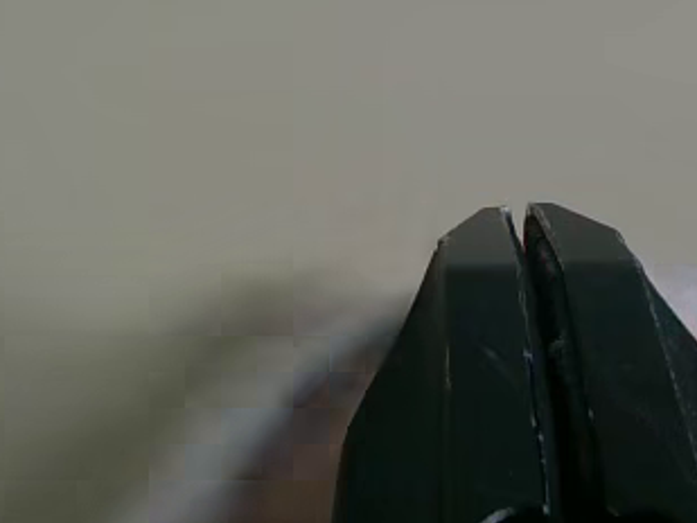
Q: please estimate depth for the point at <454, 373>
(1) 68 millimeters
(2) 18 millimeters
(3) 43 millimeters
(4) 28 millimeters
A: (1) 68 millimeters
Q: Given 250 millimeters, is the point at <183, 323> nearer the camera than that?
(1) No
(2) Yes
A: (2) Yes
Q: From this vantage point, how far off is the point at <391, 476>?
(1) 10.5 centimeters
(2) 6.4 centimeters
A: (2) 6.4 centimeters
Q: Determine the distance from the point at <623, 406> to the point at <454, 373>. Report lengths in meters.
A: 0.013 meters
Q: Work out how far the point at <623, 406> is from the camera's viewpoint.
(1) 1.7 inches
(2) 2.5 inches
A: (2) 2.5 inches
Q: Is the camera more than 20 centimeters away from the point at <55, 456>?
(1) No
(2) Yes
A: (1) No
